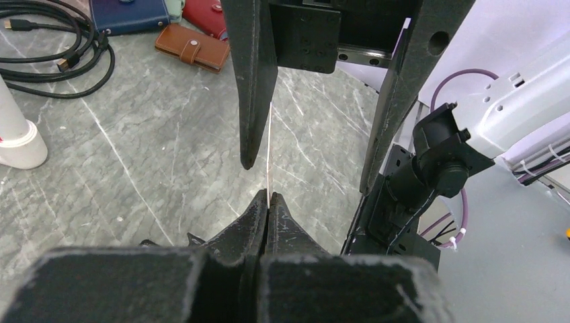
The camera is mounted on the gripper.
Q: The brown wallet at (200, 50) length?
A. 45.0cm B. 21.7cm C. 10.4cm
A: C. 10.4cm
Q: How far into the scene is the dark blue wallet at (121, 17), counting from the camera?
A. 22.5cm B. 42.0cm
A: B. 42.0cm
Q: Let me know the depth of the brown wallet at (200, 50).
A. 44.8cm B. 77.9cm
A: A. 44.8cm
